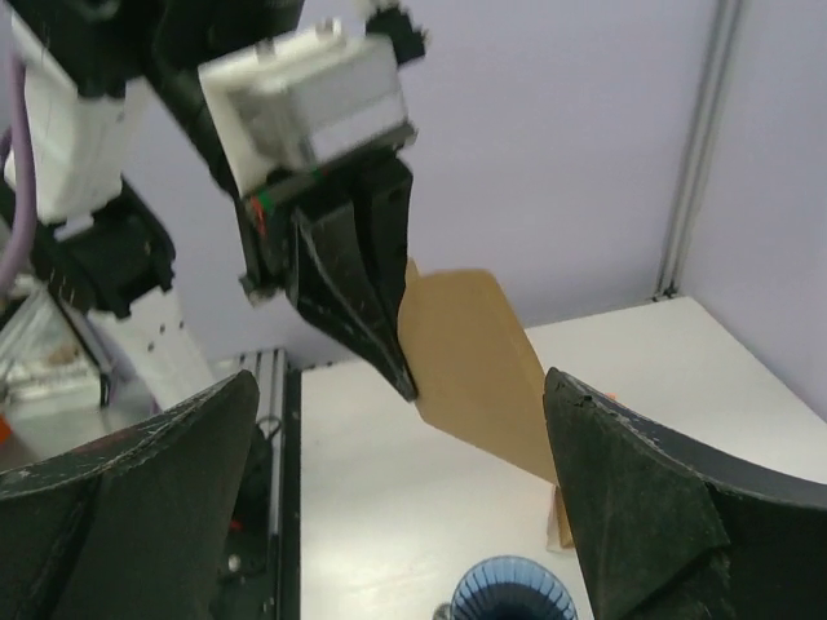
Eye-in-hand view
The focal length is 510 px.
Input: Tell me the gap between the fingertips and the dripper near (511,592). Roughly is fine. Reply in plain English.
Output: Approximately 36 cm.
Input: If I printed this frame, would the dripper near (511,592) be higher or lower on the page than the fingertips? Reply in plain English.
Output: The dripper near (511,592) is lower in the frame.
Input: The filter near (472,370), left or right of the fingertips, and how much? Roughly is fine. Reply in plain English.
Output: My estimate is 3 cm right.
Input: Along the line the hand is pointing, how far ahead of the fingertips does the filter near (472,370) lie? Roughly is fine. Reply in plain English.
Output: Close to 3 cm.
